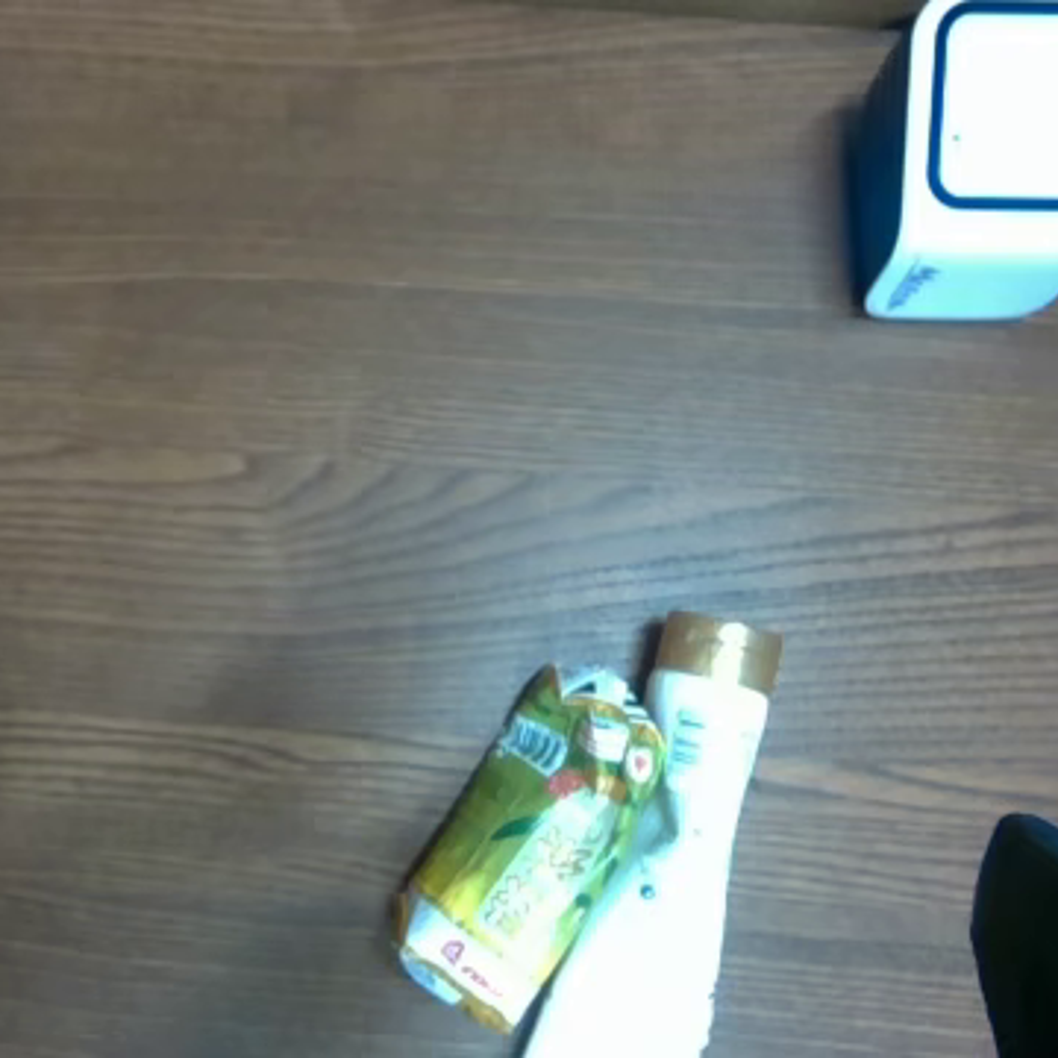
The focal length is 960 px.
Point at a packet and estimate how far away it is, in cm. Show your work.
Location: (524, 853)
Edges: (438, 997), (627, 685)
Apparent span = √((627 - 438)² + (997 - 685)²) = 365 px
Actual span ≈ 13.8 cm
Depth = focal length · actual span / apparent span = 960 · 13.8 / 365 = 36.3 cm
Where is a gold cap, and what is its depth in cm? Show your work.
Location: (712, 648)
Edges: (663, 637), (778, 664)
Apparent span = √((778 - 663)² + (664 - 637)²) = 118 px
Actual span ≈ 4.7 cm
Depth = focal length · actual span / apparent span = 960 · 4.7 / 118 = 38.2 cm
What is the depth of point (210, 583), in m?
0.43
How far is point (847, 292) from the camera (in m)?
0.46
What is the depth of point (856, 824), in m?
0.41
